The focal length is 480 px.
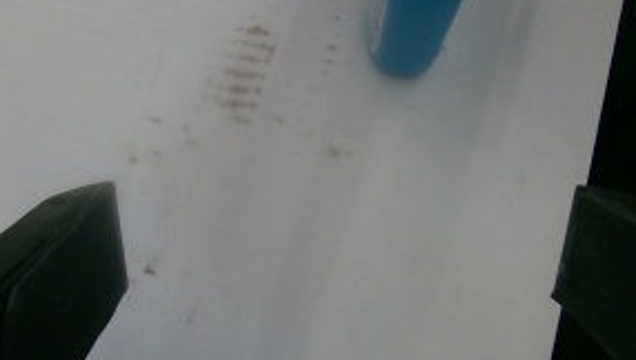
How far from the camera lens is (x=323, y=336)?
11.91 inches

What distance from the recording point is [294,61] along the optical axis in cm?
33.8

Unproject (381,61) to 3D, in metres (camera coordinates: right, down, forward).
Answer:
(0.041, -0.078, 0.322)

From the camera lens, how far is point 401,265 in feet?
1.020

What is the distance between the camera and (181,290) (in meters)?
0.308

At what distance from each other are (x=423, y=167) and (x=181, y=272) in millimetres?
173

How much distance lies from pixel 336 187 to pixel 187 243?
0.105m

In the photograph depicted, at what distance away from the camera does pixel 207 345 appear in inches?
11.87

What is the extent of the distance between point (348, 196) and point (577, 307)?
232 mm

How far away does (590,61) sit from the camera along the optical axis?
337 millimetres

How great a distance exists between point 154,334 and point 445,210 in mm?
204

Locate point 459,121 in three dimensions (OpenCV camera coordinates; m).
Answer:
(0.094, -0.039, 0.329)

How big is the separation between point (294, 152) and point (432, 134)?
3.65 inches

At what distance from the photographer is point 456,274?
31.0 centimetres

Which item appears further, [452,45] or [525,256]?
[452,45]

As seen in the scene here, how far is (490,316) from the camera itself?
30.5 cm

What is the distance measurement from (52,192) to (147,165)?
0.227ft

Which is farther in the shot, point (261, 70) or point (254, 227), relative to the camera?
point (261, 70)

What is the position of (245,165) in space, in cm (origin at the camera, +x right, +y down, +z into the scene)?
(-4.9, -1.0, 32.4)

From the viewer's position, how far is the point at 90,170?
1.064ft

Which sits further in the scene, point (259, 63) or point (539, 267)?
point (259, 63)
